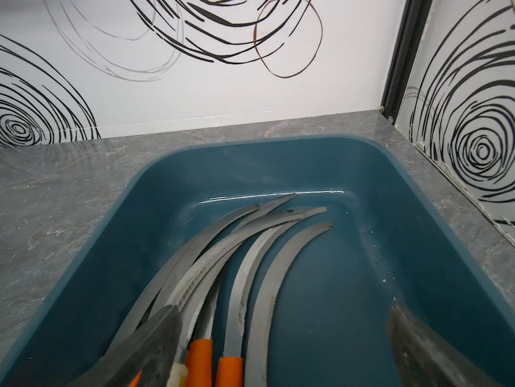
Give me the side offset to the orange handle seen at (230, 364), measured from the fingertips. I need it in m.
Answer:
Left 0.036 metres.
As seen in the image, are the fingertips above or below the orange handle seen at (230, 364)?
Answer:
Above.
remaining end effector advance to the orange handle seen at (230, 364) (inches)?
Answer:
0.7 inches.
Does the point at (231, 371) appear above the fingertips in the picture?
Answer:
No.
